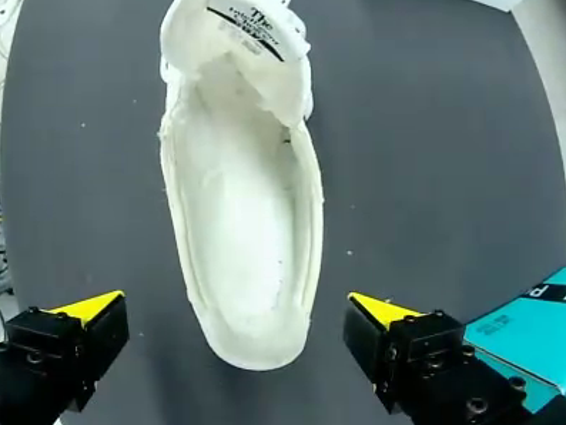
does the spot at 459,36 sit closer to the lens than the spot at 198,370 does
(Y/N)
N.
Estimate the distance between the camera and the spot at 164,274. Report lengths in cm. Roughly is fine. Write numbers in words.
Twenty-two centimetres.
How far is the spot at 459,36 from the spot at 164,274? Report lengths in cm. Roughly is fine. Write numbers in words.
Forty centimetres.
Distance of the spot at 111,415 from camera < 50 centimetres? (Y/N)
Y.
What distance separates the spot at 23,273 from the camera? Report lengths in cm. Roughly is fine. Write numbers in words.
Twenty centimetres.
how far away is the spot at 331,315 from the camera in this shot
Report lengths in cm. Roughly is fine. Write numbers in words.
Twenty-four centimetres.
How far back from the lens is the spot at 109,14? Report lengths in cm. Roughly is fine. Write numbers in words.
Twenty-two centimetres.
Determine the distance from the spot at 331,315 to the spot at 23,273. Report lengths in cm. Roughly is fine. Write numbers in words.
Twenty-nine centimetres.
